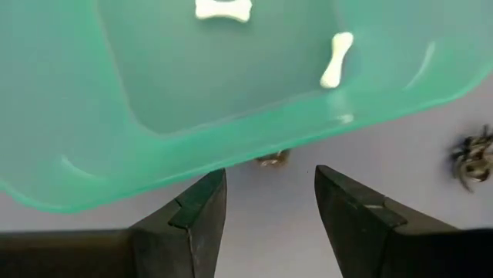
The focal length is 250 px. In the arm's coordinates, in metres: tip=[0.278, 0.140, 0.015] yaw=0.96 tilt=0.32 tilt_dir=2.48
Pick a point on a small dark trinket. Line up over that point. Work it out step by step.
Small dark trinket: at (473, 158)
Going straight down, the gripper lands at: (264, 173)
Offset right in the picture ≈ 0.106 m
Offset up in the picture ≈ 0.009 m
Picture right, in the arm's axes = (cos(yaw), sin(yaw)) = (cos(0.96), sin(0.96)) = (0.574, 0.819)
Picture up, in the arm's axes = (-sin(yaw), cos(yaw)) = (-0.819, 0.574)
Move = offset right · picture right + offset up · picture up = 0.106 · (0.574, 0.819) + 0.009 · (-0.819, 0.574) = (0.053, 0.092) m
Goal = tip + move = (0.278, 0.140) + (0.053, 0.092) = (0.331, 0.232) m
Length of the move = √(0.053² + 0.092²) = 0.106 m
Lined up before moving (within 0.02 m)? 0.106 ≥ 0.02, so no
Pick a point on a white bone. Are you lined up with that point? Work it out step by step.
White bone: at (343, 38)
Going straight down, the gripper lands at: (264, 173)
Offset right in the picture ≈ 0.034 m
Offset up in the picture ≈ 0.064 m
Picture right, in the arm's axes = (cos(yaw), sin(yaw)) = (cos(0.96), sin(0.96)) = (0.574, 0.819)
Picture up, in the arm's axes = (-sin(yaw), cos(yaw)) = (-0.819, 0.574)
Move = offset right · picture right + offset up · picture up = 0.034 · (0.574, 0.819) + 0.064 · (-0.819, 0.574) = (-0.033, 0.065) m
Goal = tip + move = (0.278, 0.140) + (-0.033, 0.065) = (0.245, 0.205) m
Length of the move = √((-0.033)² + 0.065²) = 0.073 m
Lined up (within 0.02 m)? 0.073 ≥ 0.02, so no
